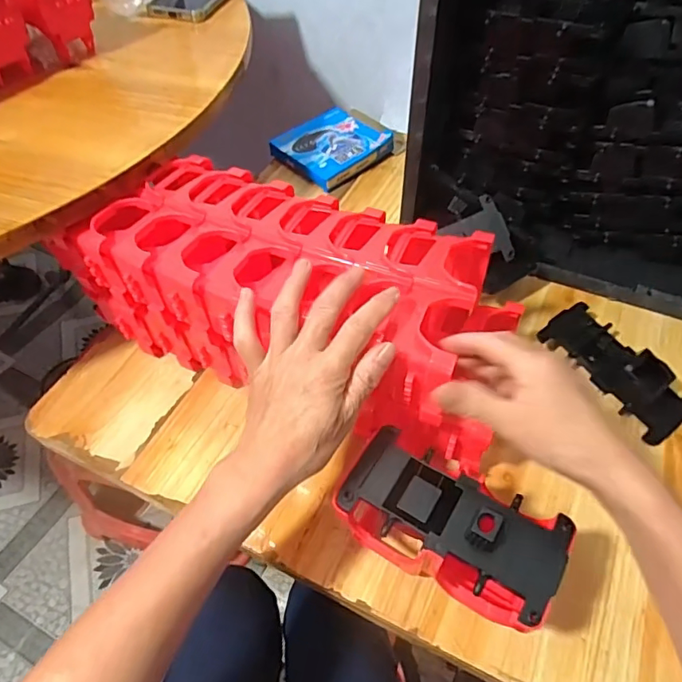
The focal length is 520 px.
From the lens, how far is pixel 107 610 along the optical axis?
292mm

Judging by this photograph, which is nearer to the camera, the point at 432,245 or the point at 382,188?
the point at 432,245

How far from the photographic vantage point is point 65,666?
10.90 inches

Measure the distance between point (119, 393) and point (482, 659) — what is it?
40.5cm

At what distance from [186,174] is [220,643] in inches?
17.21

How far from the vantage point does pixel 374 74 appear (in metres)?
0.869

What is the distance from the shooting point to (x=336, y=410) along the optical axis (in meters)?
0.335

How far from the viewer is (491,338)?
35.7 cm

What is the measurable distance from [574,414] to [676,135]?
0.354 meters

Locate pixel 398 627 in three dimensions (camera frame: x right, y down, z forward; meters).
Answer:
(0.044, 0.217, 0.391)

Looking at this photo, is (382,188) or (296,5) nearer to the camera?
(382,188)

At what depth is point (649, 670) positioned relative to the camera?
371 millimetres

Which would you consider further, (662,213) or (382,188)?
(382,188)

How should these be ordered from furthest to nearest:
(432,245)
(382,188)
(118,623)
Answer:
(382,188) > (432,245) > (118,623)

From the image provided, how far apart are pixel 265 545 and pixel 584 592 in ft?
0.841

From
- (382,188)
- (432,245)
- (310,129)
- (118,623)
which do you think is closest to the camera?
(118,623)

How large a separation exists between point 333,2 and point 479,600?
88.5 centimetres

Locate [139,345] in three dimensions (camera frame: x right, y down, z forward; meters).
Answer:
(-0.214, 0.005, 0.549)

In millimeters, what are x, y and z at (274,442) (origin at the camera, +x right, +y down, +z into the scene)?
(-42, 65, 329)

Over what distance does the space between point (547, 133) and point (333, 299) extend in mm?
346

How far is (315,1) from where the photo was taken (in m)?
0.852

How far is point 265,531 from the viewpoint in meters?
0.438

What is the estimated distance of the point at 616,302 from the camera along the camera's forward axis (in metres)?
0.583
